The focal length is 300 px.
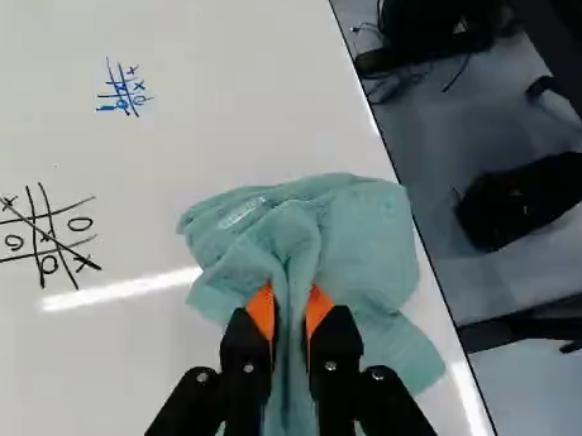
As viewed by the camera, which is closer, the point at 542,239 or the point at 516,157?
the point at 542,239

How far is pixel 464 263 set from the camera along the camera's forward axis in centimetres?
107.5

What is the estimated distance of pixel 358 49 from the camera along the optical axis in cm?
138.5

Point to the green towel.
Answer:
[365,235]

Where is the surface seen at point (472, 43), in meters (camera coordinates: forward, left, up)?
(1.361, -0.775, 0.742)

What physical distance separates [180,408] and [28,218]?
0.970 feet

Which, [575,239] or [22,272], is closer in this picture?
[22,272]

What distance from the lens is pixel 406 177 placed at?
3.869ft

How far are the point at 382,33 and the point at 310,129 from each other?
52.13 inches

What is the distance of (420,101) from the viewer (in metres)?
1.297

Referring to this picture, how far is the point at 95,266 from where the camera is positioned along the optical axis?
0.275 metres

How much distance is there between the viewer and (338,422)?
0.098 meters

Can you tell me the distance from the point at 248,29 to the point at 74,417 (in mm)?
425

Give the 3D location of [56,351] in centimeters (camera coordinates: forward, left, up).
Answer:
(25.0, 20.6, -11.8)

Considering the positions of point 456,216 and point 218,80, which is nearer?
point 218,80

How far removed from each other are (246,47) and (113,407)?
0.383 metres

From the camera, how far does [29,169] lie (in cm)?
30.8

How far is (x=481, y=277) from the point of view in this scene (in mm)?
1060
